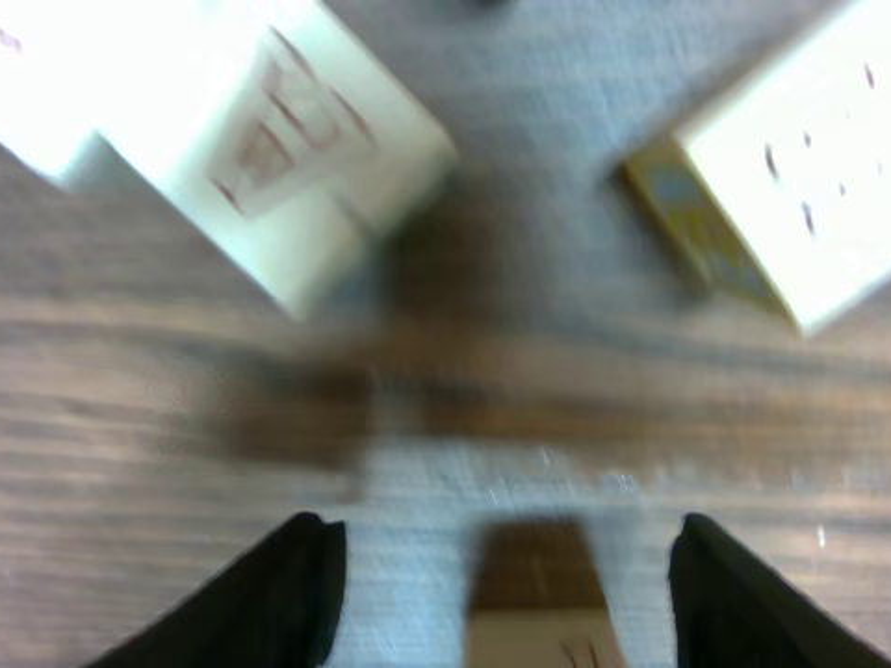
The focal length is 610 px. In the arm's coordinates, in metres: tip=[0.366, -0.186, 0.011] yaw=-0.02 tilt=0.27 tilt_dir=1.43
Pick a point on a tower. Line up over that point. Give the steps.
Tower: pixel (535, 598)
Spot straight below the gripper: (477, 499)
Error right in the picture ≈ 0.012 m
Error up in the picture ≈ -0.022 m
Picture right, in the arm's axes = (cos(yaw), sin(yaw)) = (cos(-0.02), sin(-0.02)) = (1.000, -0.020)
Picture up, in the arm's axes = (-sin(yaw), cos(yaw)) = (0.020, 1.000)
Move = error right × picture right + error up × picture up = 0.012 × (1.000, -0.020) + (-0.022) × (0.020, 1.000) = (0.012, -0.022) m
New position = tip + move = (0.366, -0.186) + (0.012, -0.022) = (0.378, -0.208) m
Distance to move = √(0.012² + (-0.022)²) = 0.025 m
Lined up before moving (within 0.02 m)? 0.025 ≥ 0.02, so no
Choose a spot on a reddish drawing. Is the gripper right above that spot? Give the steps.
Reddish drawing: pixel (290, 138)
Spot straight below the gripper: (477, 499)
Error right in the picture ≈ -0.022 m
Error up in the picture ≈ 0.060 m
Picture right, in the arm's axes = (cos(yaw), sin(yaw)) = (cos(-0.02), sin(-0.02)) = (1.000, -0.020)
Picture up, in the arm's axes = (-sin(yaw), cos(yaw)) = (0.020, 1.000)
Move = error right × picture right + error up × picture up = -0.022 × (1.000, -0.020) + 0.060 × (0.020, 1.000) = (-0.021, 0.060) m
New position = tip + move = (0.366, -0.186) + (-0.021, 0.060) = (0.345, -0.126) m
Distance to move = √((-0.021)² + 0.060²) = 0.064 m
Lined up (within 0.02 m)? 0.064 ≥ 0.02, so no
